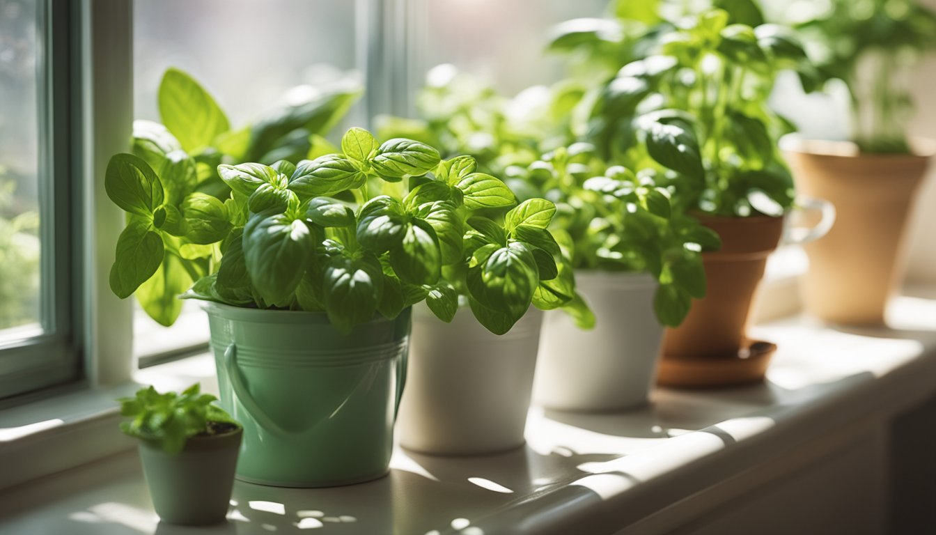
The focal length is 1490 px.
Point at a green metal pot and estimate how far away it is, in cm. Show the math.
Position in the image: (310, 393)
Edges: (211, 331), (392, 443)
Apparent size = √((392 − 211)² + (443 − 331)²) = 213 px
Real size ≈ 13.4 cm
Depth = focal length × real size ÷ apparent size = 1490 × 13.4 ÷ 213 = 93.7 cm
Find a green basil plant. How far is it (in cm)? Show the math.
Position in the image: (342, 237)
Edges: (128, 222), (559, 252)
Apparent size = √((559 − 128)² + (252 − 222)²) = 432 px
Real size ≈ 26.3 cm
Depth = focal length × real size ÷ apparent size = 1490 × 26.3 ÷ 432 = 90.7 cm
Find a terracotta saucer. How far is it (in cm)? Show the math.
Position in the image: (717, 367)
Edges: (657, 377), (772, 355)
Apparent size = √((772 − 657)² + (377 − 355)²) = 117 px
Real size ≈ 9.6 cm
Depth = focal length × real size ÷ apparent size = 1490 × 9.6 ÷ 117 = 122.3 cm
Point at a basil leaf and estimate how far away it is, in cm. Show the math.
Position in the image: (301, 119)
Edges: (247, 150), (361, 90)
Apparent size = √((361 − 247)² + (150 − 90)²) = 129 px
Real size ≈ 9.5 cm
Depth = focal length × real size ÷ apparent size = 1490 × 9.5 ÷ 129 = 109.7 cm
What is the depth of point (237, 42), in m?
1.249
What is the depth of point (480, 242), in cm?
92.2
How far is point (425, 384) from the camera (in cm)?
101.7
